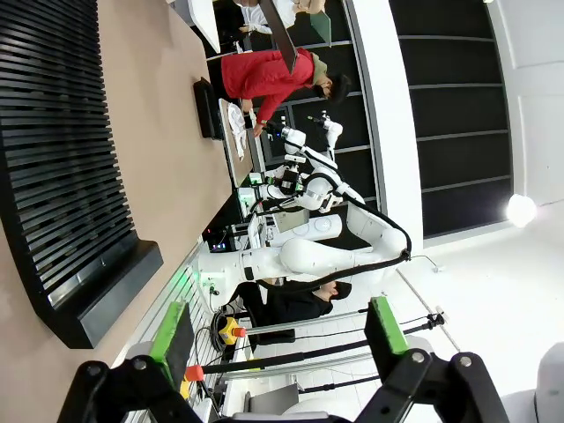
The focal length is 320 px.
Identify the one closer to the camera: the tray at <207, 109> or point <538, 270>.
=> the tray at <207, 109>
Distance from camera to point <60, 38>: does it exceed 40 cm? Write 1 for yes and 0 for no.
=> 0
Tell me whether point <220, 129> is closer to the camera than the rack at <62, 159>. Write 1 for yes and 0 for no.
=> 0
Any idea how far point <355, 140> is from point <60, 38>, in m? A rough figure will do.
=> About 5.08 m, straight-line.
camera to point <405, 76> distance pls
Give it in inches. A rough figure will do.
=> About 172 in from the camera.
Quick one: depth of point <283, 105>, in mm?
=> Close to 4846 mm.
